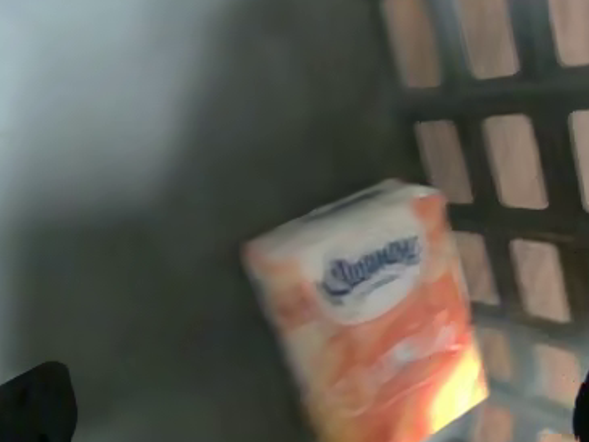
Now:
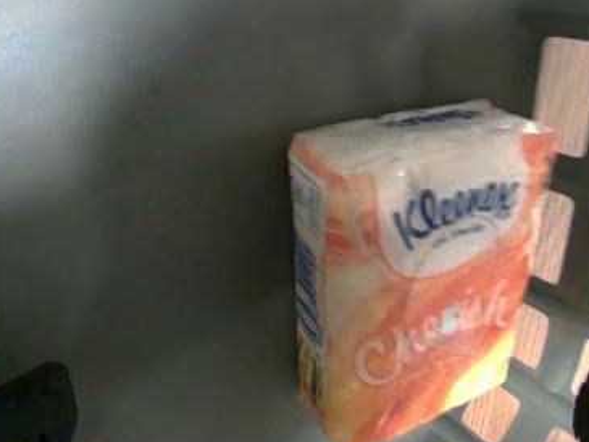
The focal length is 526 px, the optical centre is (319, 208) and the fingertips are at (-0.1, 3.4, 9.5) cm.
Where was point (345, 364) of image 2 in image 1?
[326, 404]
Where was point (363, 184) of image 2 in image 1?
[289, 266]
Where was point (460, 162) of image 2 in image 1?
[361, 231]
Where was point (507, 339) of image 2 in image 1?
[469, 359]
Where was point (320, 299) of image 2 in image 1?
[292, 357]
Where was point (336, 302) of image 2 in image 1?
[299, 357]
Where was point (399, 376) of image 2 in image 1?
[375, 405]
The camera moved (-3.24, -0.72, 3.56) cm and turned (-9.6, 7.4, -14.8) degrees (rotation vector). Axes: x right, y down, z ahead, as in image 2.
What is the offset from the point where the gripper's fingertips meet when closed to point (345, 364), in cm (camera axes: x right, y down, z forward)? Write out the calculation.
In image 1: (326, 404)
Lens distortion: small
Without the rotation = (326, 404) rotated by (9.6, -7.4, 14.8) degrees = (222, 298)
Parallax in x = 222 - 345 = -123 px
Pixels from centre = 222 - 319 = -97 px
Depth = (focal length * move right - pixels from centre * move ahead) / parallax = (526 * (-3.24) - (-97) * 3.56) / (-123) = (-1704.24 - (-345.32)) / (-123) = -1358.92 / (-123) = 11.0 cm
Right of the camera = (x - centre x) * depth / focal length = (345 - 319) * 11.0 / 526 = 0.5 cm
Down from the camera = (y - centre y) * depth / focal length = (364 - 208) * 11.0 / 526 = 3.3 cm
From the fingertips = (right, down, depth) - fingertips = (0.5, 3.3, 11.0) - (-0.1, 3.4, 9.5) = (0.6, -0.1, 1.5) cm
Is that point where the fingertips would close? maybe
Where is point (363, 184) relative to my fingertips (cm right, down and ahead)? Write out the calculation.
In image 1: (289, 266)
Lens distortion: small
Without the rotation = (289, 266) rotated by (9.6, -7.4, 14.8) degrees = (218, 160)
Parallax in x = 218 - 363 = -145 px
Pixels from centre = 218 - 319 = -101 px
Depth = (focal length * move right - pixels from centre * move ahead) / parallax = (526 * (-3.24) - (-101) * 3.56) / (-145) = (-1704.24 - (-359.56)) / (-145) = -1344.68 / (-145) = 9.3 cm
Right of the camera = (x - centre x) * depth / focal length = (363 - 319) * 9.3 / 526 = 0.8 cm
Down from the camera = (y - centre y) * depth / focal length = (184 - 208) * 9.3 / 526 = -0.4 cm
From the fingertips = (right, down, depth) - fingertips = (0.8, -0.4, 9.3) - (-0.1, 3.4, 9.5) = (0.9, -3.8, -0.2) cm
Is that point where the fingertips would close? no
